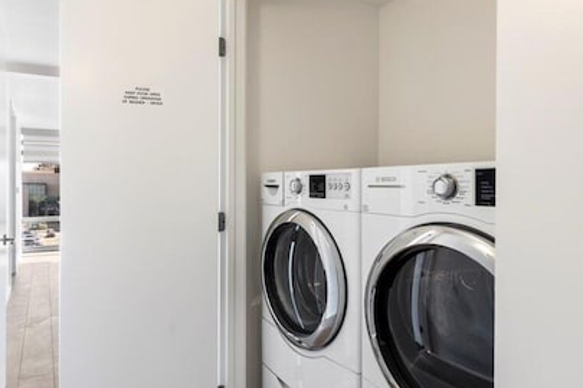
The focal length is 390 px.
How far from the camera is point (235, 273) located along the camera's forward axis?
1.82 m

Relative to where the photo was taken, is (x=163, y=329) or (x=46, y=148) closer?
(x=163, y=329)

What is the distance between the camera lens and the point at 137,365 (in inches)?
61.1

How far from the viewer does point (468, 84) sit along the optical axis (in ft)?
6.71

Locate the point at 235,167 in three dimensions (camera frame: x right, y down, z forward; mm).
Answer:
(-275, -123, 1818)

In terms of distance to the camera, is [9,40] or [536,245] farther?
[9,40]

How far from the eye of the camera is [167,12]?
65.2 inches

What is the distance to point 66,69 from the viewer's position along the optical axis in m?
1.48

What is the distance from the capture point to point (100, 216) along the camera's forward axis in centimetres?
151

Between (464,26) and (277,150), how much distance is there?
1.09 m

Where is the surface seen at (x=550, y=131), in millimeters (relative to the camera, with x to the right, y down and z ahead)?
(360, -87, 607)

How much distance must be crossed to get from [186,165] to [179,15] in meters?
0.66

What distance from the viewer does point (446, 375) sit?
1100 mm

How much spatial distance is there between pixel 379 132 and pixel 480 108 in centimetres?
61

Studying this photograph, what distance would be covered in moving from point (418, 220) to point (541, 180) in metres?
0.52

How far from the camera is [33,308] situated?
3.75 meters

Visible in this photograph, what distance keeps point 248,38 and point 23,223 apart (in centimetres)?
754

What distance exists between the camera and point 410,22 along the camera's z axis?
2.33 metres

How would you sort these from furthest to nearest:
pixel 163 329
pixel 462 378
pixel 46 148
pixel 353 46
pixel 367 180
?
pixel 46 148 > pixel 353 46 > pixel 163 329 > pixel 367 180 > pixel 462 378

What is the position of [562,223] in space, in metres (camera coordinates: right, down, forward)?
(0.36, 0.04, 0.59)

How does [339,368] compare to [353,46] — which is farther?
[353,46]

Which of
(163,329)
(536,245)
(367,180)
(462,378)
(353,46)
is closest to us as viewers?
(536,245)

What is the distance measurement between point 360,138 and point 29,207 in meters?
8.26
